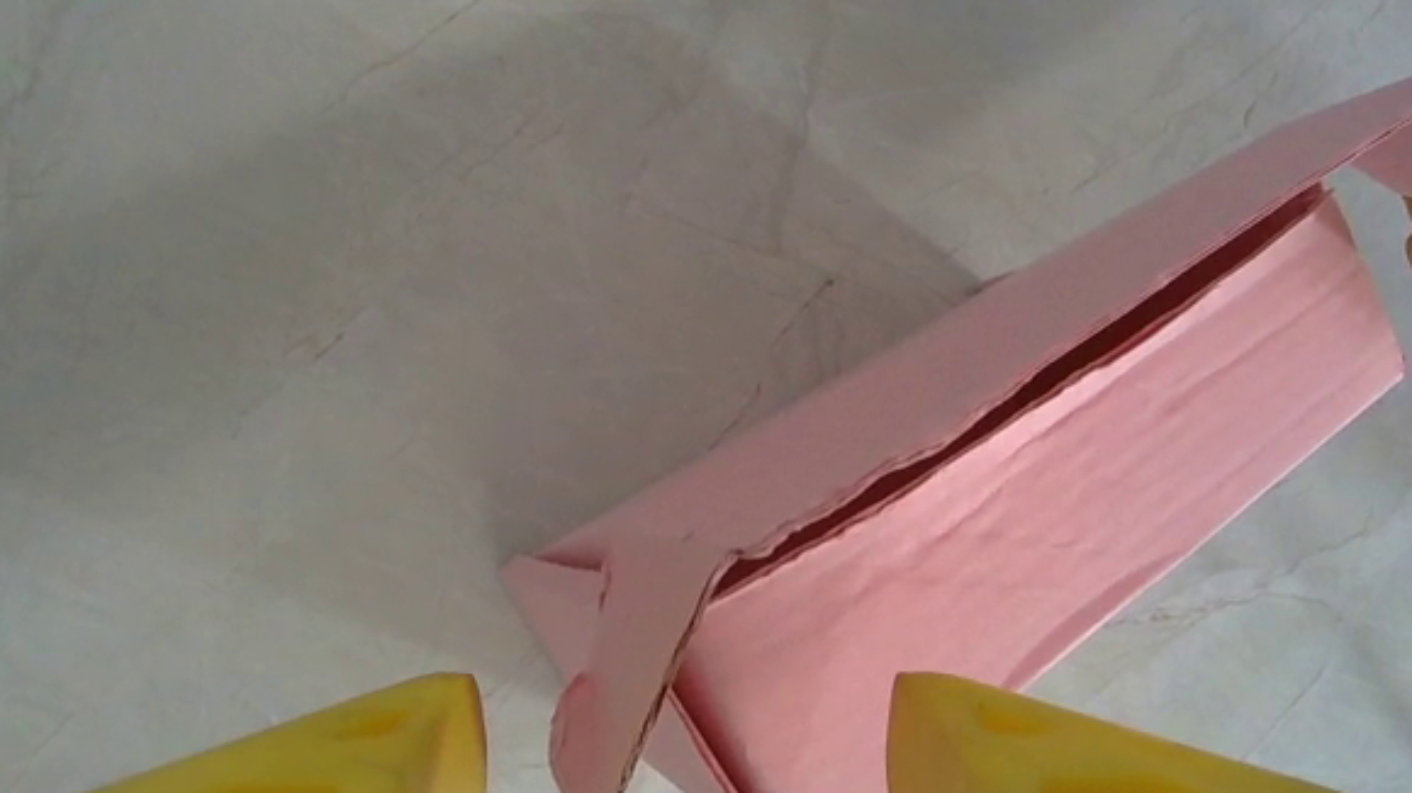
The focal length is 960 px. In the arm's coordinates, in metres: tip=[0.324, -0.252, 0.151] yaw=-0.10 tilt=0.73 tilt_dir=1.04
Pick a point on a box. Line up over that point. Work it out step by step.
Box: at (1057, 460)
Going straight down, the gripper lands at: (658, 714)
Gap right in the image ≈ 0.065 m
Gap up in the image ≈ 0.029 m
Image right, in the arm's axes = (cos(yaw), sin(yaw)) = (cos(-0.10), sin(-0.10)) = (0.995, -0.100)
Image up, in the arm's axes = (-sin(yaw), cos(yaw)) = (0.100, 0.995)
Move = gap right × image right + gap up × image up = 0.065 × (0.995, -0.100) + 0.029 × (0.100, 0.995) = (0.068, 0.022) m
Goal = tip + move = (0.324, -0.252) + (0.068, 0.022) = (0.392, -0.230) m
Length of the move = √(0.068² + 0.022²) = 0.071 m
Already lined up (within 0.02 m)? 0.071 ≥ 0.02, so no
